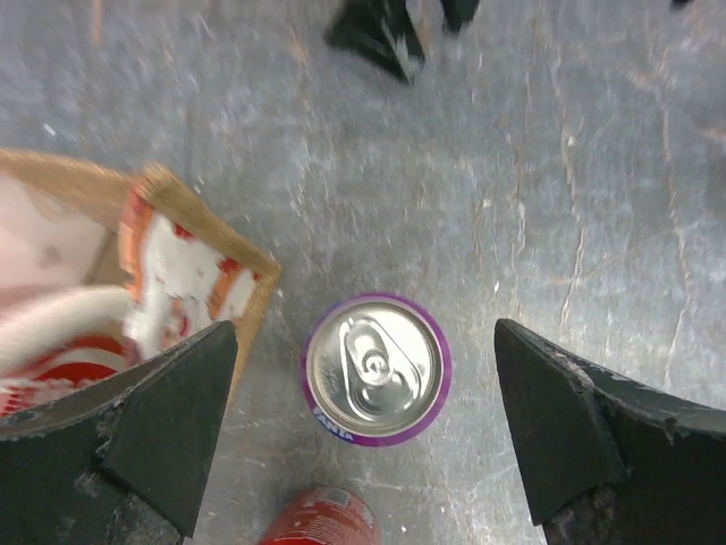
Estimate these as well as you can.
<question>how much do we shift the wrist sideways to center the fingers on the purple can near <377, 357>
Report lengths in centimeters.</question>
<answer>0.5 centimetres to the right.</answer>
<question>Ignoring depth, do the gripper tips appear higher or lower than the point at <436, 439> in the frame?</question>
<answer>Higher.</answer>
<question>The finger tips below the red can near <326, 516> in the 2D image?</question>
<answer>No.</answer>
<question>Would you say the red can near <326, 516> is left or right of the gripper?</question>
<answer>Left.</answer>
